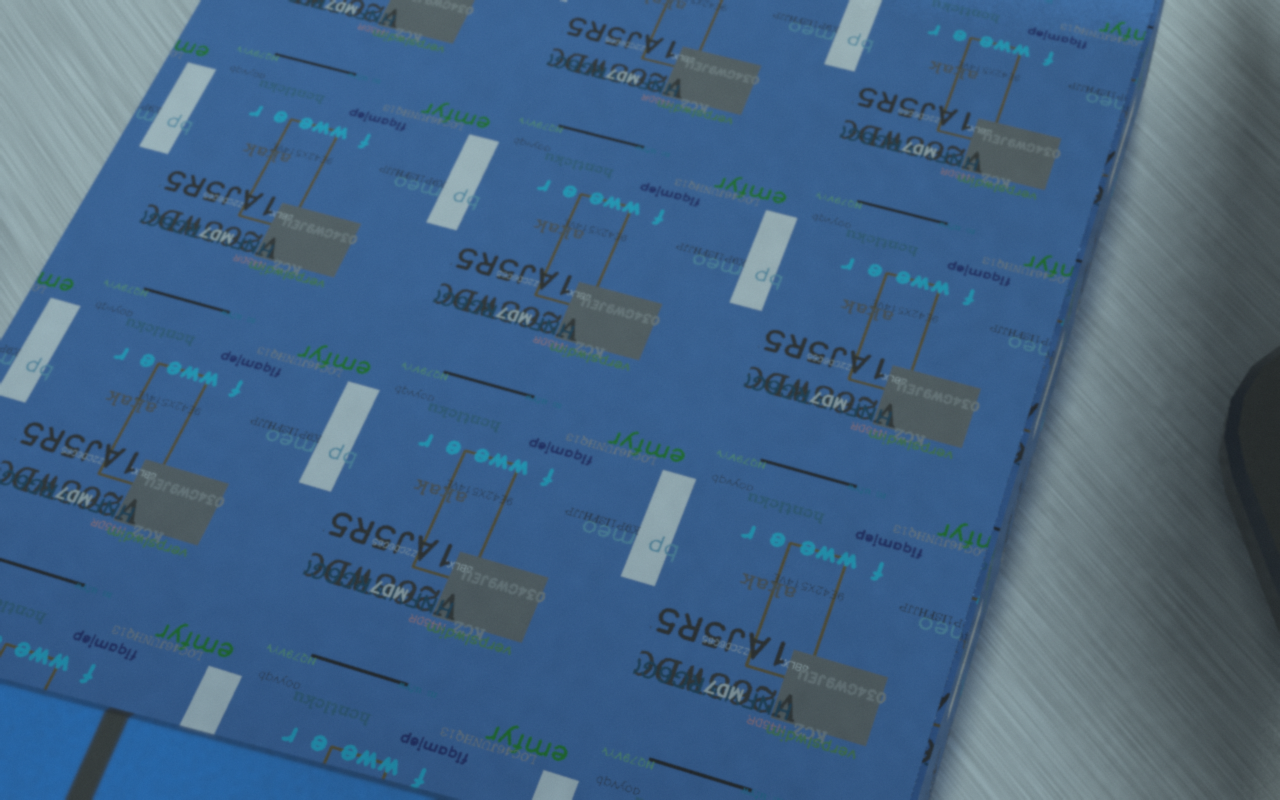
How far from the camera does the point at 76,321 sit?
394 mm

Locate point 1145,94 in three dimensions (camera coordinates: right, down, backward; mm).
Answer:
(97, -59, -459)

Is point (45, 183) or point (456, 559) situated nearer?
point (456, 559)

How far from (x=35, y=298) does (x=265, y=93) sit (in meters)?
0.056

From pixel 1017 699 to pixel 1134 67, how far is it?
0.113m

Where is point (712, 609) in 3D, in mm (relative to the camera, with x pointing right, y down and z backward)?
(11, 32, -362)

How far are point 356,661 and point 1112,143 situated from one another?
0.157 meters

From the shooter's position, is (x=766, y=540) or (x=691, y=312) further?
(x=691, y=312)

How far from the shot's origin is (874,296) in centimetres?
39.2

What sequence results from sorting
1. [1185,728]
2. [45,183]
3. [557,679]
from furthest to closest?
[45,183] → [1185,728] → [557,679]

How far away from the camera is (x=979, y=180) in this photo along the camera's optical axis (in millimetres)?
405

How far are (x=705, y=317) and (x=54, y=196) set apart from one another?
14.0cm

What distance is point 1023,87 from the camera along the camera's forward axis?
41.5 centimetres

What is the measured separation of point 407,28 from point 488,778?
147 mm

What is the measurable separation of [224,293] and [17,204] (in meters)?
0.077

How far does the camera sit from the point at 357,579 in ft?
1.202

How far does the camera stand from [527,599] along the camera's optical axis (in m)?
0.364

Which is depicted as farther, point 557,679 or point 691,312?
point 691,312

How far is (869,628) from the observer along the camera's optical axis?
1.178 feet

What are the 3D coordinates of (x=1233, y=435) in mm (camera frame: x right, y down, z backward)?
(101, 6, -406)

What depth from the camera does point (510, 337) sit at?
39.0cm

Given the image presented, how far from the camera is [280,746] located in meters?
0.352

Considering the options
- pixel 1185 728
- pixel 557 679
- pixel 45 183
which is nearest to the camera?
pixel 557 679
